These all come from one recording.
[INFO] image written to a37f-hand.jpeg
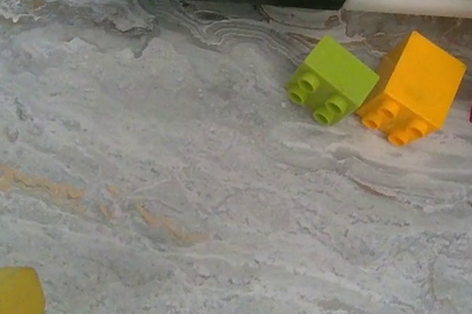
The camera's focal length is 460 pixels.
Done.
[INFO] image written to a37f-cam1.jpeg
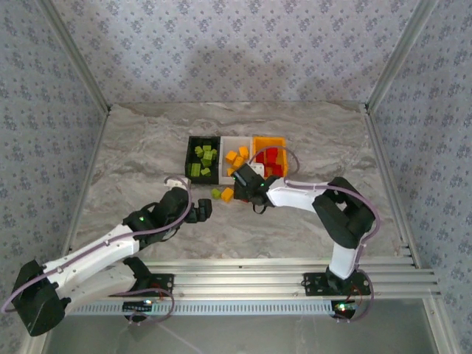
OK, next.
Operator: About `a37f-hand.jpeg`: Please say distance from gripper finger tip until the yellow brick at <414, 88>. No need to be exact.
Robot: around 14 cm
